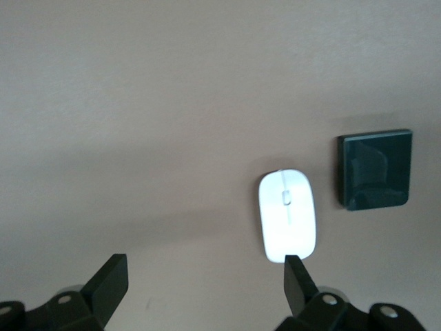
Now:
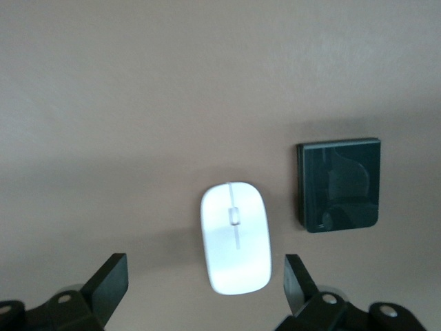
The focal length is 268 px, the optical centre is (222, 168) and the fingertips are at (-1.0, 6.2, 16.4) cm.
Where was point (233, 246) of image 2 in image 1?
[285, 222]
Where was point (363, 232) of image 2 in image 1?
[395, 209]
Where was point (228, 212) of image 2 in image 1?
[281, 194]
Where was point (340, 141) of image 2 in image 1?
[376, 133]
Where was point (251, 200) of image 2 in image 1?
[300, 184]
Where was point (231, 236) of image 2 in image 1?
[284, 214]
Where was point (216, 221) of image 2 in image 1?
[271, 202]
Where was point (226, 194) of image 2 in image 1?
[279, 180]
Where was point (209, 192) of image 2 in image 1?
[265, 178]
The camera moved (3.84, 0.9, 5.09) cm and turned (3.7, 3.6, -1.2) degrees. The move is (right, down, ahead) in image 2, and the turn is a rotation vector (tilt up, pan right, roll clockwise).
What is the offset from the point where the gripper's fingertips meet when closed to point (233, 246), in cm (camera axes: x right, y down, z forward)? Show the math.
Same point in image 1: (285, 222)
Lens distortion: small
Corrected for the turn = (285, 222) rotated by (-3.7, -3.6, 1.2) degrees = (267, 241)
Shift in x = 267 − 233 = 34 px
Pixels from centre = 267 − 222 = 45 px
Depth = (focal length × move right − pixels from centre × move ahead) ÷ shift = (268 × 3.84 − 45 × 5.09) ÷ 34 = (1029.12 − 229.05) ÷ 34 = 800.07 ÷ 34 = 23.5 cm
Right of the camera = (x − centre x) × depth ÷ focal length = (233 − 222) × 23.5 ÷ 268 = 1.0 cm
Down from the camera = (y − centre y) × depth ÷ focal length = (246 − 168) × 23.5 ÷ 268 = 6.8 cm
From the fingertips = (right, down, depth) − fingertips = (1.0, 6.8, 23.5) − (-1.0, 6.2, 16.4) = (2.0, 0.6, 7.1) cm
Is that point where the fingertips would close? no
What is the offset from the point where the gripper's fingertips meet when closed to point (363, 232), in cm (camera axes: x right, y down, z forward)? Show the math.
Same point in image 1: (395, 209)
Lens distortion: small
Corrected for the turn = (395, 209) rotated by (-3.7, -3.6, 1.2) degrees = (373, 228)
Shift in x = 373 − 363 = 10 px
Pixels from centre = 373 − 222 = 151 px
Depth = (focal length × move right − pixels from centre × move ahead) ÷ shift = (268 × 3.84 − 151 × 5.09) ÷ 10 = (1029.12 − 768.59) ÷ 10 = 260.53 ÷ 10 = 26.1 cm
Right of the camera = (x − centre x) × depth ÷ focal length = (363 − 222) × 26.1 ÷ 268 = 13.7 cm
Down from the camera = (y − centre y) × depth ÷ focal length = (232 − 168) × 26.1 ÷ 268 = 6.2 cm
From the fingertips = (right, down, depth) − fingertips = (13.7, 6.2, 26.1) − (-1.0, 6.2, 16.4) = (14.7, 0.0, 9.7) cm
Is that point where the fingertips would close? no
